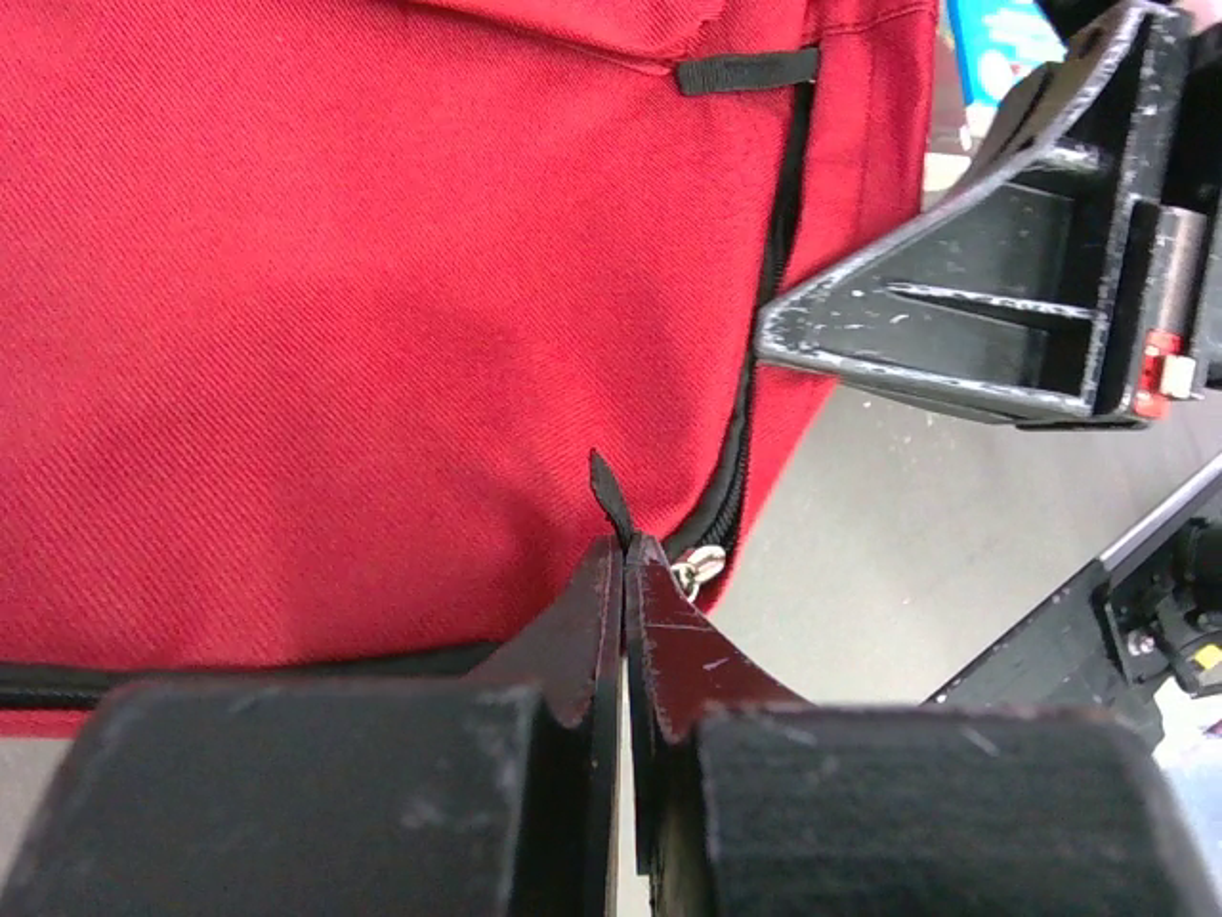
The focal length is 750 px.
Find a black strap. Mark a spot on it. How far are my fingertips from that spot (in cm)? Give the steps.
Where the fingertips would meet: at (625, 556), depth ≈ 14.9 cm
Black strap: at (783, 67), depth ≈ 23.2 cm
Forward = object depth - fingertip depth = 23.2 - 14.9 = 8.3 cm
Right of the fingertips ≈ 5.0 cm
Down from the fingertips ≈ -14.2 cm
Total distance = √(forward² + right² + down²) = √(8.3² + 5.0² + (-14.2)²) = 17.2 cm
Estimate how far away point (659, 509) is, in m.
0.201
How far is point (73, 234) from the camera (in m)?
0.165
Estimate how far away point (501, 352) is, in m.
0.198
